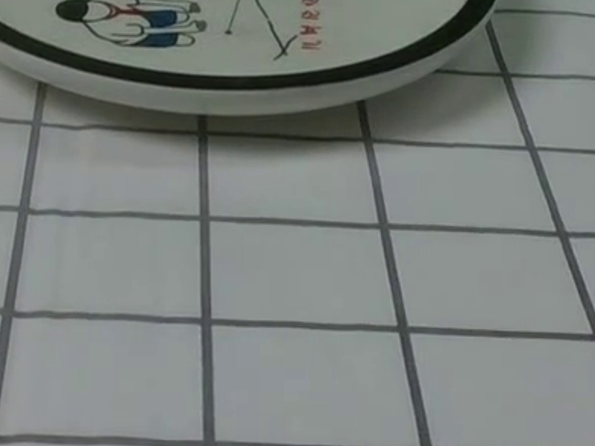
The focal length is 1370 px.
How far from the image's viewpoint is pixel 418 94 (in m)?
0.418

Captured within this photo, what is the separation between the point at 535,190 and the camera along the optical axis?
38.7 cm

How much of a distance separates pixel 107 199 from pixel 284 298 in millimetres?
58

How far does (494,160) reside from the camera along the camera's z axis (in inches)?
15.61

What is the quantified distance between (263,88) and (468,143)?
6.6cm

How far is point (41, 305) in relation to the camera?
12.95 inches

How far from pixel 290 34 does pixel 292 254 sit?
9.9cm

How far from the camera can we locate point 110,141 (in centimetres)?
38.4

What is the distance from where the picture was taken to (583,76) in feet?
1.437

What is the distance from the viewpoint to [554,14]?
468mm

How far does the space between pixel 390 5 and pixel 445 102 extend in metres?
0.047

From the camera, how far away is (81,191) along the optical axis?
0.364 meters

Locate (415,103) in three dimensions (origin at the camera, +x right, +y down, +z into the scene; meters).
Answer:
(0.035, -0.036, 0.415)

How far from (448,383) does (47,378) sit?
0.093 meters

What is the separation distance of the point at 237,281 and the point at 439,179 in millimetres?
74

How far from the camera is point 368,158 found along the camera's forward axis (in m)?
0.390

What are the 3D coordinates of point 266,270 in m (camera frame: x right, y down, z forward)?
(-0.008, 0.012, 0.348)

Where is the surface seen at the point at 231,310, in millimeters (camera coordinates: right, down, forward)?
(-16, 21, 334)
